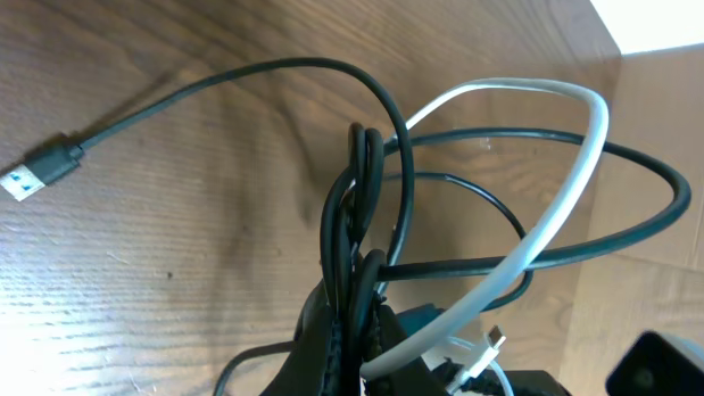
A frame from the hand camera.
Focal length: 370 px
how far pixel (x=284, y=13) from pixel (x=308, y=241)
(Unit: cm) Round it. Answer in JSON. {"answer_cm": 17}
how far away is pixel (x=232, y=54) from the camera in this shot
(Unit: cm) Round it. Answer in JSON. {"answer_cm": 23}
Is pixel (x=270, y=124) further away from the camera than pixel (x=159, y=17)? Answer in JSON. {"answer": true}
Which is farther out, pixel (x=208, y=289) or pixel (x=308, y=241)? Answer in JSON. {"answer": "pixel (x=308, y=241)"}
